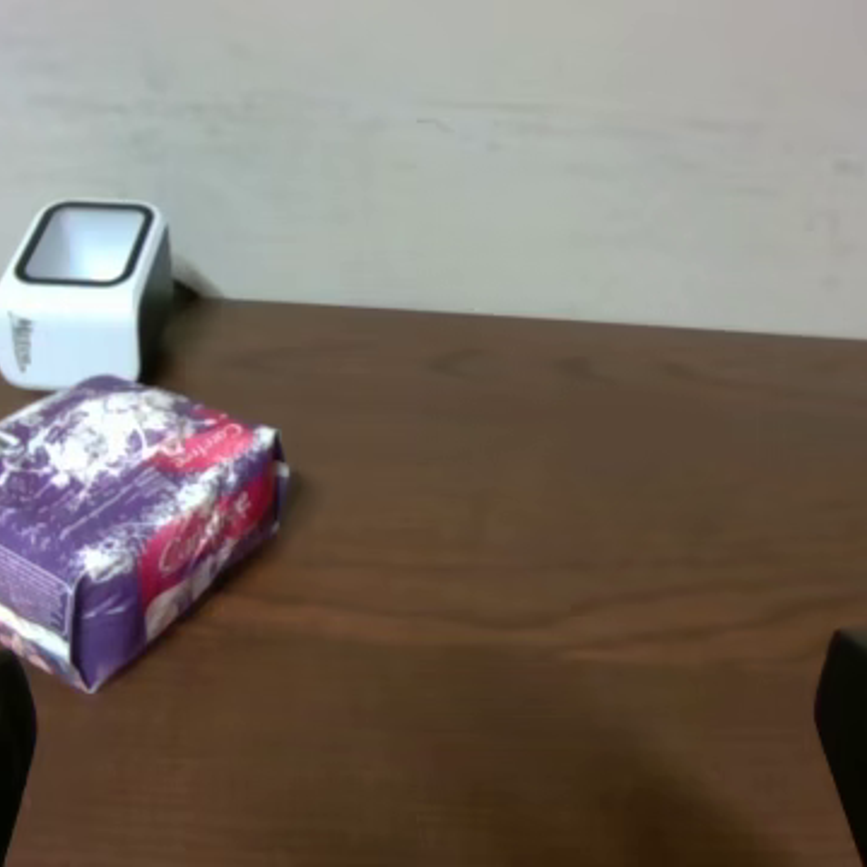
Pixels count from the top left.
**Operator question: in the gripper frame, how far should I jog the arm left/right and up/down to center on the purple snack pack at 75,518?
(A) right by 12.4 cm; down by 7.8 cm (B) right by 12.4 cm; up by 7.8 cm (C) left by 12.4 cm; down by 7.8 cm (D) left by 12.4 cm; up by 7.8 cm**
(C) left by 12.4 cm; down by 7.8 cm

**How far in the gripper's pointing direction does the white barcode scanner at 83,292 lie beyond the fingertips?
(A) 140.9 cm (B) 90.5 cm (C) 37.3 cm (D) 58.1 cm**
(C) 37.3 cm

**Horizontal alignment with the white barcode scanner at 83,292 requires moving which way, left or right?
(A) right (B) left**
(B) left

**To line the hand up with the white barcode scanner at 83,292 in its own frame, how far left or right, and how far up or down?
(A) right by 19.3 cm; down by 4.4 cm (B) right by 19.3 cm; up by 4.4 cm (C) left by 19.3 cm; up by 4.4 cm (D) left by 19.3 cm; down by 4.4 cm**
(D) left by 19.3 cm; down by 4.4 cm

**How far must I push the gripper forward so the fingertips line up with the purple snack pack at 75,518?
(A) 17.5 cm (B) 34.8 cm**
(A) 17.5 cm

